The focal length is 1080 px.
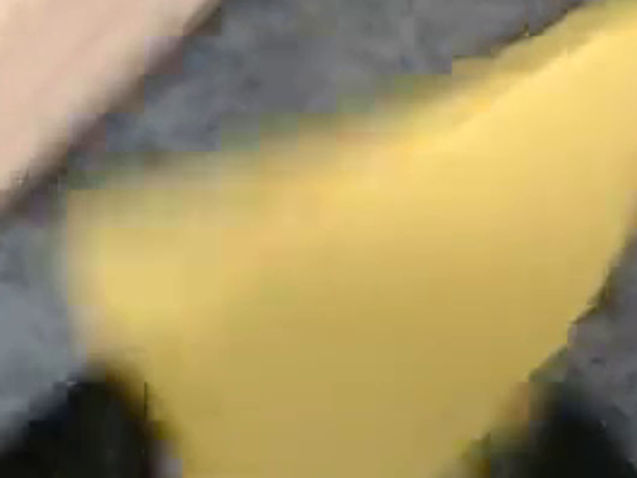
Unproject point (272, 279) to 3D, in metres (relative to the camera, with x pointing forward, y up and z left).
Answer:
(0.105, -0.004, 0.004)

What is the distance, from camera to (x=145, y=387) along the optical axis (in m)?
0.113

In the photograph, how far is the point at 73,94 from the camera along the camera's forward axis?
0.089 m

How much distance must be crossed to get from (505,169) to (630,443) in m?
0.039

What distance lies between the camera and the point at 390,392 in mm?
109

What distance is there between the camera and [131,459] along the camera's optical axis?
0.356ft

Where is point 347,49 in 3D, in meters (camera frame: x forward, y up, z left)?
(0.098, 0.017, -0.003)

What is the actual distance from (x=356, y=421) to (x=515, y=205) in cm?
2.9

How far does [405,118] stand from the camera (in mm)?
99

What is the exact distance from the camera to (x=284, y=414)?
0.112 metres

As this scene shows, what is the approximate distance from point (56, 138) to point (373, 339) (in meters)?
0.036

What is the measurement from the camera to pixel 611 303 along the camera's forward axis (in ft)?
0.361

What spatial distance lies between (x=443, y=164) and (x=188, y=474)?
0.149 ft

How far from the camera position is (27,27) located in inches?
3.50
